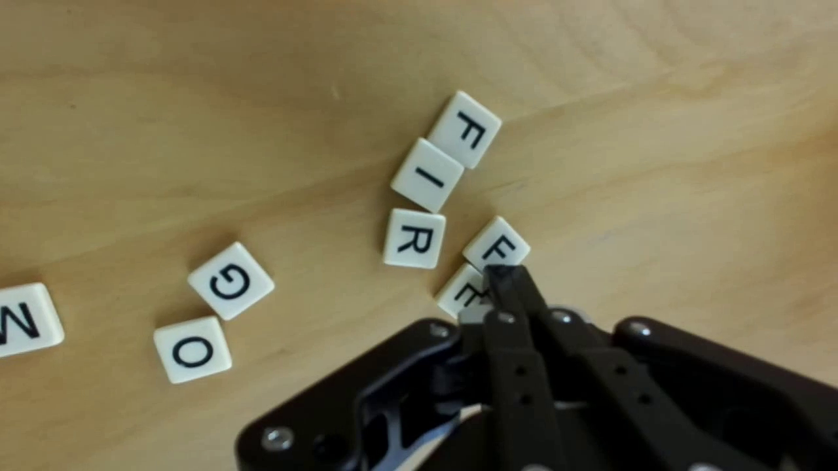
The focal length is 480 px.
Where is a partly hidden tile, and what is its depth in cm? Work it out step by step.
Position in the image: (30, 324)
Opposite edges: (20, 286), (33, 350)
Span in the image = √((33 − 20)² + (350 − 286)²) = 65 px
Actual span ≈ 1.9 cm
Depth = focal length × actual span ÷ span in the image = 480 × 1.9 ÷ 65 = 14.0 cm
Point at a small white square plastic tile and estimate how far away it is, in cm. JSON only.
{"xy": [190, 342], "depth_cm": 14.8}
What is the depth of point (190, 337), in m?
0.15
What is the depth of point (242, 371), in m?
0.16
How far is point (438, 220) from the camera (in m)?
0.16
